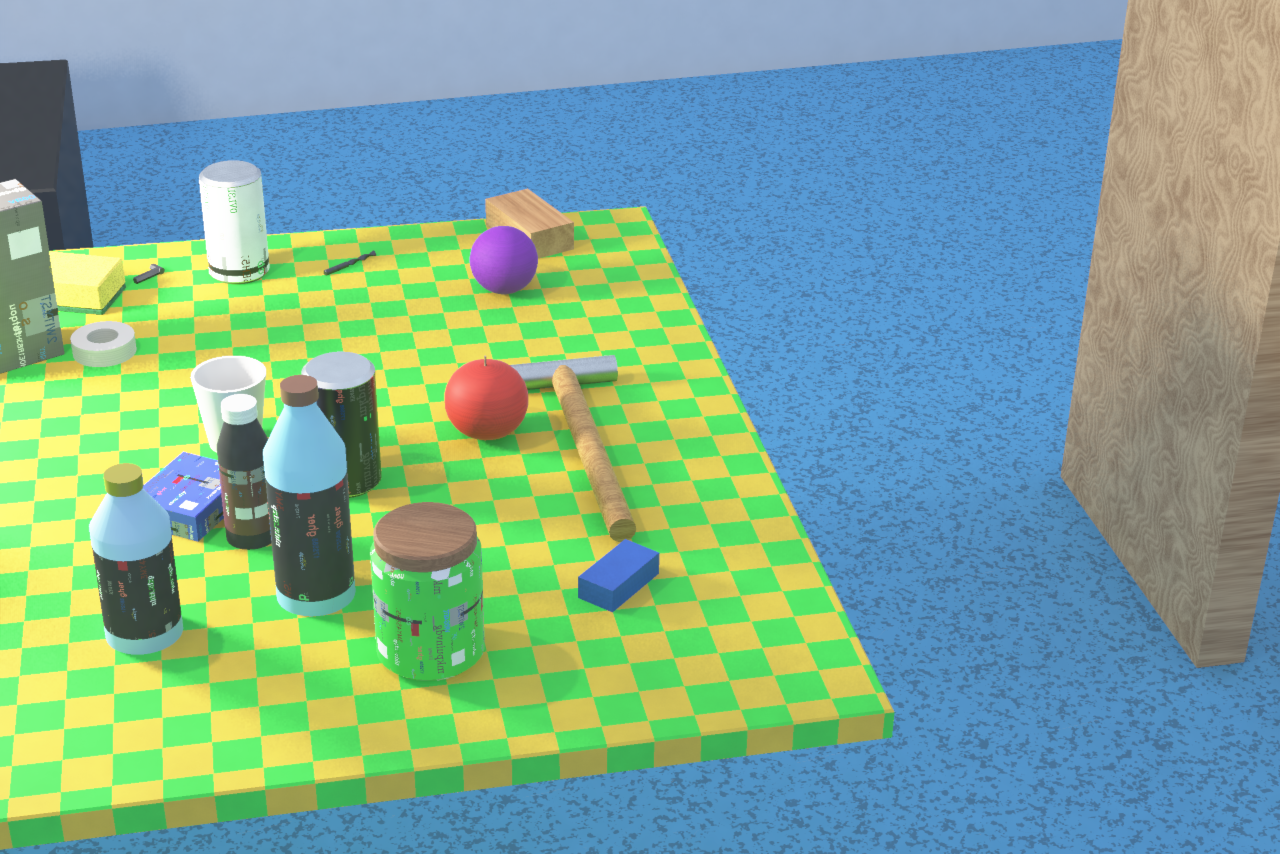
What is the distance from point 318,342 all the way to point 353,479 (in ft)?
1.012

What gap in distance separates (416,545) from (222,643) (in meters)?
0.211

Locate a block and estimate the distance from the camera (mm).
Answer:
[618, 575], 1740 mm

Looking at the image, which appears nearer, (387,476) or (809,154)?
(387,476)

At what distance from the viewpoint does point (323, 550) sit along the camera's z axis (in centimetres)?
169.1

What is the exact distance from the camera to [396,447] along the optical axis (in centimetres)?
195.6

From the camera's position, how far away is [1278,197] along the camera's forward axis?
8.670 ft

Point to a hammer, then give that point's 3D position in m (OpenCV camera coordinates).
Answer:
(586, 429), at (-0.051, 0.002, 1.940)

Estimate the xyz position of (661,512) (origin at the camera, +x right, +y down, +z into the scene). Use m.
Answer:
(0.020, 0.078, 1.866)

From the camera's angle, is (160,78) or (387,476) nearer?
(387,476)

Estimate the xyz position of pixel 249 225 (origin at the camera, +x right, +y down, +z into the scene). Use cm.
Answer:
(-42.2, -21.8, 221.0)

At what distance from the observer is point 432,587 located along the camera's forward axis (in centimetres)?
159.5

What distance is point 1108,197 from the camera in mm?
3161

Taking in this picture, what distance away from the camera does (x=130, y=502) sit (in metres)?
1.619

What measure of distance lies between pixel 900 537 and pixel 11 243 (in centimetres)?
169.4

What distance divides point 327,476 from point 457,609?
15.7cm

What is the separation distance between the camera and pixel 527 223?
230.7 centimetres

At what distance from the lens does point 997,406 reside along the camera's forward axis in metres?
3.664

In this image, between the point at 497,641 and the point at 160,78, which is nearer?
the point at 497,641
